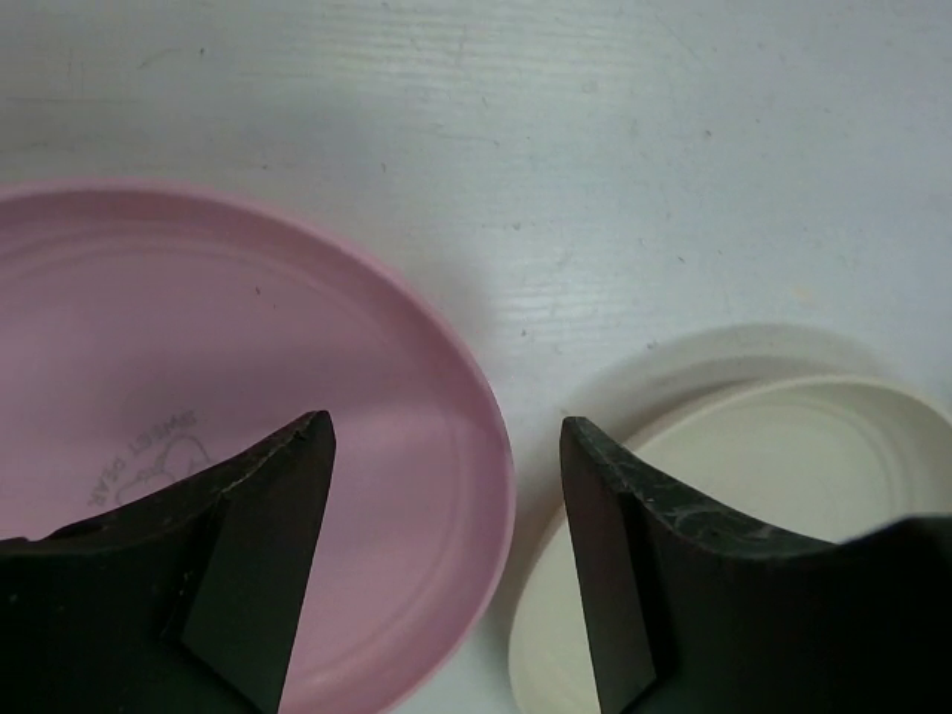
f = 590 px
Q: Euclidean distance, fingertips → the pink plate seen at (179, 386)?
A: About 85 millimetres from the pink plate seen at (179, 386).
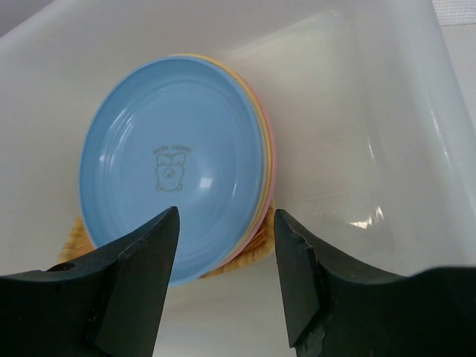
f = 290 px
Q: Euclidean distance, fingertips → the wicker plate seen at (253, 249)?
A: About 98 millimetres from the wicker plate seen at (253, 249).
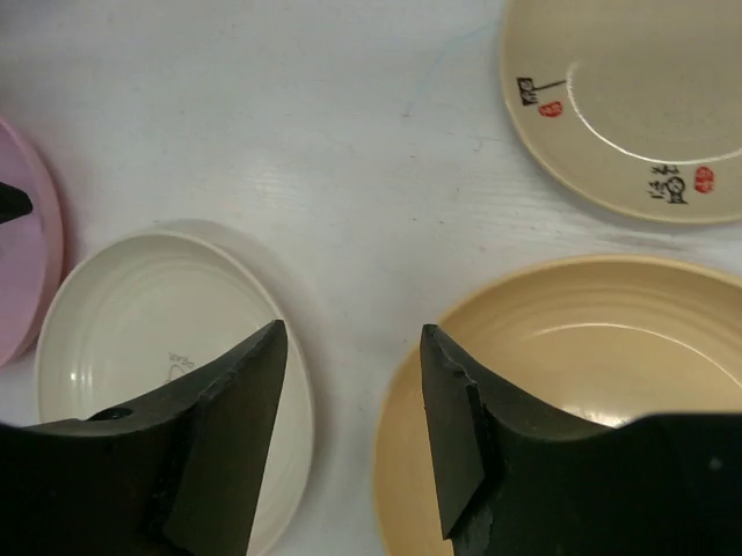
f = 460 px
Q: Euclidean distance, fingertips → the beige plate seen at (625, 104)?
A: About 154 millimetres from the beige plate seen at (625, 104).
